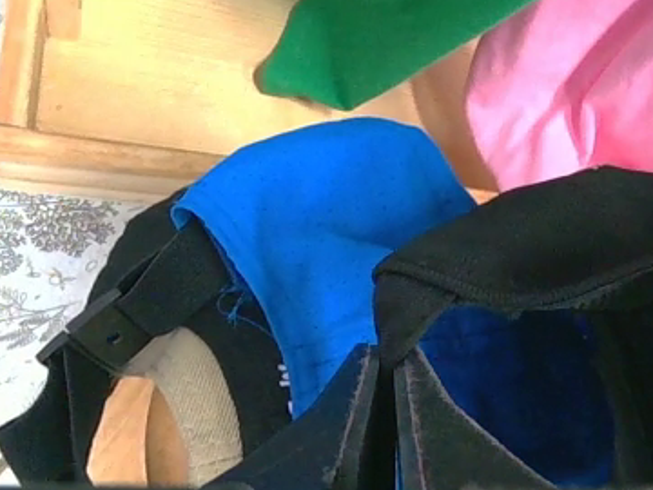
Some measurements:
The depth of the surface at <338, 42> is 18 inches.
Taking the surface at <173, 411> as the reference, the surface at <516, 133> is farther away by 10 inches.
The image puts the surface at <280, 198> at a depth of 8 inches.
